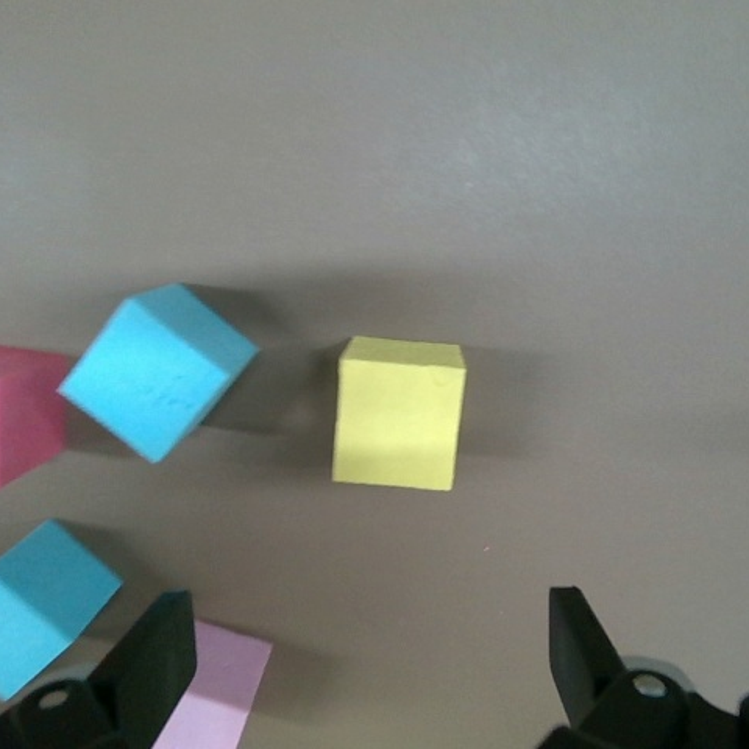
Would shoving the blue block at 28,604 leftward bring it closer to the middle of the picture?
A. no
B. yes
A
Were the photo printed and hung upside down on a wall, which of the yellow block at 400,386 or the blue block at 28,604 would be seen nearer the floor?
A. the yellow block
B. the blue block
A
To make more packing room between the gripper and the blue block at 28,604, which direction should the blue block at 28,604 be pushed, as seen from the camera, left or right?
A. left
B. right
A
